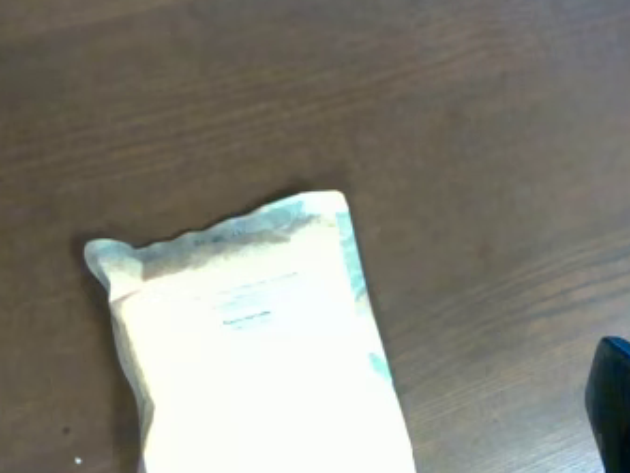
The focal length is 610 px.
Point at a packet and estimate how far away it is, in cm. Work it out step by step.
Position in the image: (246, 331)
Endpoints: (136, 396), (379, 340)
Apparent size = sqrt((379 - 136)^2 + (396 - 340)^2) = 249 px
Actual size ≈ 13.6 cm
Depth = focal length * actual size / apparent size = 610 * 13.6 / 249 = 33.3 cm
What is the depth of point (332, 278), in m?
0.35
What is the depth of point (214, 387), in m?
0.32
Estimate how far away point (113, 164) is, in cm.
36.1
